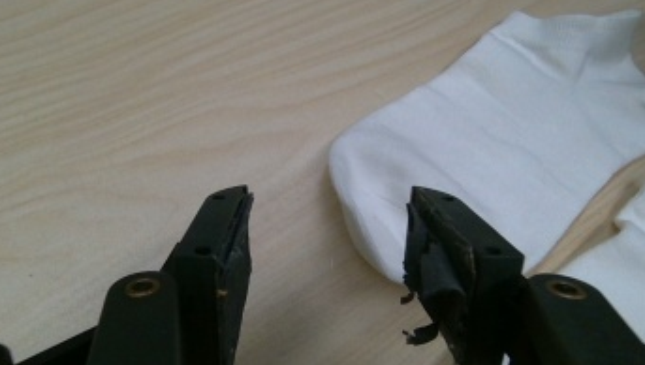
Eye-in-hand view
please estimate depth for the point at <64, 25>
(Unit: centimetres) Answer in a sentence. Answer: From the lens, the point at <64, 25> is about 17.5 centimetres away.
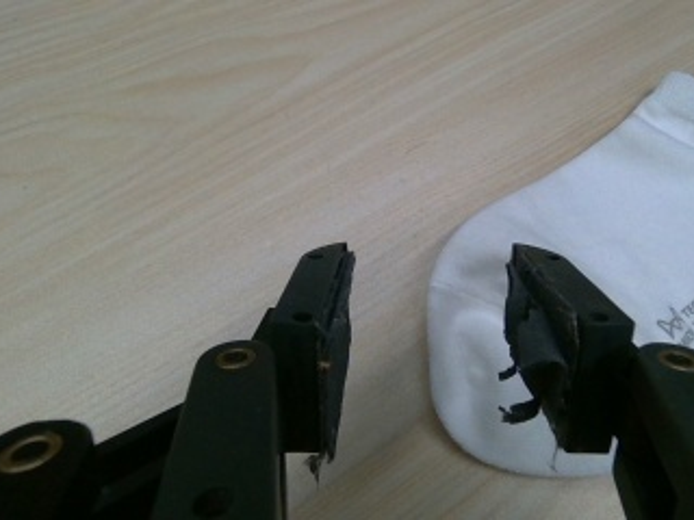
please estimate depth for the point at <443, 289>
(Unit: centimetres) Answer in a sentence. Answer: From the lens, the point at <443, 289> is about 12.6 centimetres away.
